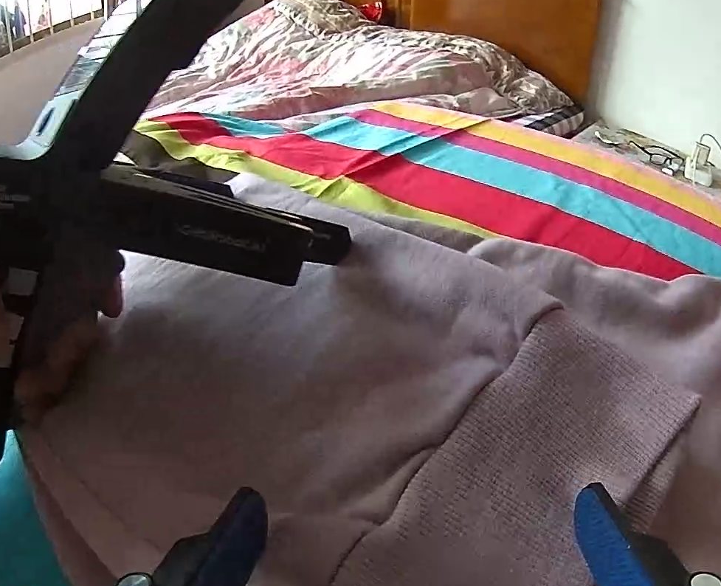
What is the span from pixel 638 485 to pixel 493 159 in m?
0.32

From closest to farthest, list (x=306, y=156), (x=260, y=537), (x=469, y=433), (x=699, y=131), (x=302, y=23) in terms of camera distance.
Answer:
(x=260, y=537), (x=469, y=433), (x=306, y=156), (x=699, y=131), (x=302, y=23)

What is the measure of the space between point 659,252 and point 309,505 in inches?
10.74

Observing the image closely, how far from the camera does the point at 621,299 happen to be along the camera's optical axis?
0.20 meters

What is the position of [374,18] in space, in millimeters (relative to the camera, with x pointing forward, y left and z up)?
(1516, -14, 1051)

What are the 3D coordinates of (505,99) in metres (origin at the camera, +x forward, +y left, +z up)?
(1.162, -0.382, 0.560)

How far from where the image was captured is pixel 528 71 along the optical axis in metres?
1.26

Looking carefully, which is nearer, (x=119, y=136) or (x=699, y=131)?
(x=119, y=136)

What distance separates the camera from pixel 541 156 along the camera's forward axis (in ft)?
1.27

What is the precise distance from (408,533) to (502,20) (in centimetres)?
159.2

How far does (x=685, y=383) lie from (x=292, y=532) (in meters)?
0.17

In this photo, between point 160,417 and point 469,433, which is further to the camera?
point 160,417

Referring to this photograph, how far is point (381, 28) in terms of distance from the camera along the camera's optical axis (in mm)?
1432

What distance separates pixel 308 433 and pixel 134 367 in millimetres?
80

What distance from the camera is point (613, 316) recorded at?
19.0 centimetres

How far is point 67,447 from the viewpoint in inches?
5.34

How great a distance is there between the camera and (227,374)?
0.16 meters

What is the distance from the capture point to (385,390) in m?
0.15

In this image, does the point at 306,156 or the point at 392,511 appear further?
the point at 306,156

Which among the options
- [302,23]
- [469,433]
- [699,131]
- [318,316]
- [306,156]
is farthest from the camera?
[302,23]

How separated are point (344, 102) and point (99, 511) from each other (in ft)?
3.30

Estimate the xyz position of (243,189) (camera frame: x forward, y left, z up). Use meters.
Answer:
(0.272, 0.072, 0.065)

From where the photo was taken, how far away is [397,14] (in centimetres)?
150.1
